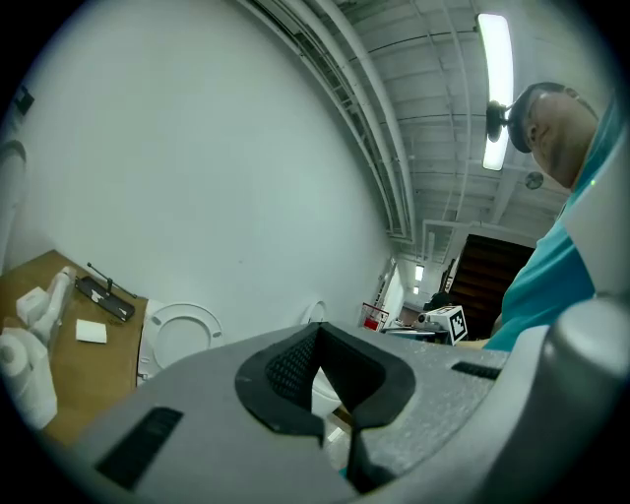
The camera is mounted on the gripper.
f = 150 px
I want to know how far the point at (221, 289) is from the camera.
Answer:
I'd estimate 0.771 meters.
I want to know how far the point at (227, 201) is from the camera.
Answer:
I'd estimate 0.717 meters.
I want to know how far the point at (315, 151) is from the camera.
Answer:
I'd estimate 1.084 meters.
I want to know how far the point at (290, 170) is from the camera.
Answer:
I'd estimate 0.964 meters.
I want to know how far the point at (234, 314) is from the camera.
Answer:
I'd estimate 0.848 meters.
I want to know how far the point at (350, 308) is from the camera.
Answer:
I'd estimate 2.112 meters.
